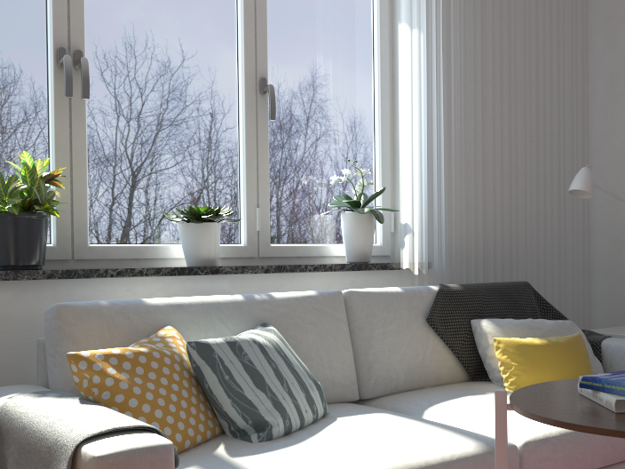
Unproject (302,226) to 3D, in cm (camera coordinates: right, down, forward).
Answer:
(-4, -4, 347)

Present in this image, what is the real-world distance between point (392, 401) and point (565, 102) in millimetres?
2062

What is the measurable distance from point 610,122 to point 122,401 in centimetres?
314

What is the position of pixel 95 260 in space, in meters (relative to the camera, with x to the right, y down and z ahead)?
(-0.79, 0.10, 2.92)

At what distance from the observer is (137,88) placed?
10.0 ft

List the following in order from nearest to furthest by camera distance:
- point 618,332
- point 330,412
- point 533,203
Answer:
point 330,412
point 618,332
point 533,203

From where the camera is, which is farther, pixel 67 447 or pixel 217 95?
pixel 217 95

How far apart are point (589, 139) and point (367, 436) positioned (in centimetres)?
270

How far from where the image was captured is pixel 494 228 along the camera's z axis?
145 inches

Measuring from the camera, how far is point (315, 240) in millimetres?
3506

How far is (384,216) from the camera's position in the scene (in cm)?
368

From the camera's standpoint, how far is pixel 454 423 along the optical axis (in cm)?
246

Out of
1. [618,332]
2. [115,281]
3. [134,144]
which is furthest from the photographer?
[618,332]

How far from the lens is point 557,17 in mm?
3970

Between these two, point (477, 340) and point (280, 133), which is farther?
point (280, 133)

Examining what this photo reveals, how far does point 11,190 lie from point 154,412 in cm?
92

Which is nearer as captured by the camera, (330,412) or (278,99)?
(330,412)

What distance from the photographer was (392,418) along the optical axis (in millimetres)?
2401

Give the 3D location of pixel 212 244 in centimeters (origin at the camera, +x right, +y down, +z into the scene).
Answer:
(-37, 4, 295)

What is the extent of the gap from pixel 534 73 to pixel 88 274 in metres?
2.39

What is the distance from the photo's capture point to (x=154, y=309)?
96.2 inches

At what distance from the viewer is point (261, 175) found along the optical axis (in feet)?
10.9

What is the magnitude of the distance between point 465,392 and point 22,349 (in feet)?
4.94
